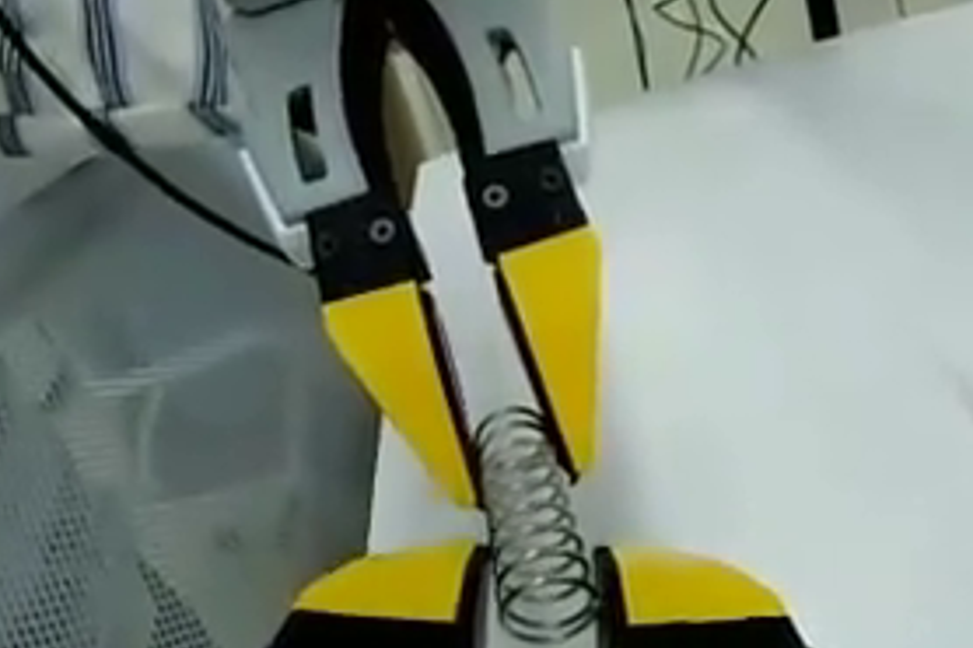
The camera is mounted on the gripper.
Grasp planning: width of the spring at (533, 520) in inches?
0.6 inches
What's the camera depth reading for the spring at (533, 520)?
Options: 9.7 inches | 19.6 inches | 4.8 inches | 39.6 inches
4.8 inches
